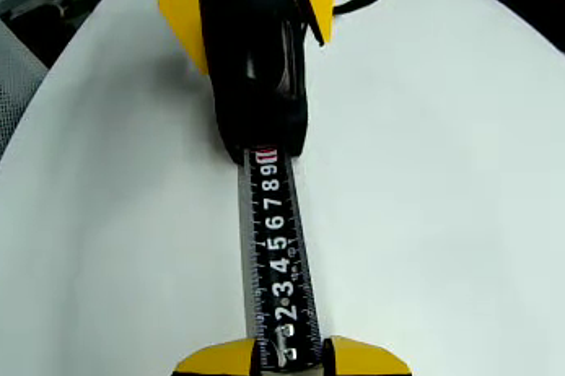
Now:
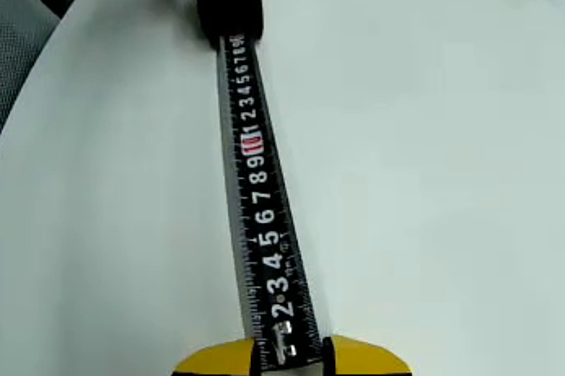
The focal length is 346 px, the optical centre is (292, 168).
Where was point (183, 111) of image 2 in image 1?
[182, 275]
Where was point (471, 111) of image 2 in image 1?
[545, 275]
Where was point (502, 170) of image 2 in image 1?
out of view
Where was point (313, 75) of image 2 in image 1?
[361, 229]
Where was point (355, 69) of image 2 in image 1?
[416, 218]
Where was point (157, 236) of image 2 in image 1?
out of view
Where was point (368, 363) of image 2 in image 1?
on the gripper
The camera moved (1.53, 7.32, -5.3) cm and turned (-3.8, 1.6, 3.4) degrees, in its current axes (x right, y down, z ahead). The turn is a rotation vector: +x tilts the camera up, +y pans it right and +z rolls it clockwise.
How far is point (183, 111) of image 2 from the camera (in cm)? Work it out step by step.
In image 1: (182, 275)
Lens distortion: too large to triangulate
Depth ≈ 19.4 cm
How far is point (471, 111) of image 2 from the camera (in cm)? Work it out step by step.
In image 1: (545, 275)
Lens distortion: too large to triangulate
Depth ≈ 19.4 cm
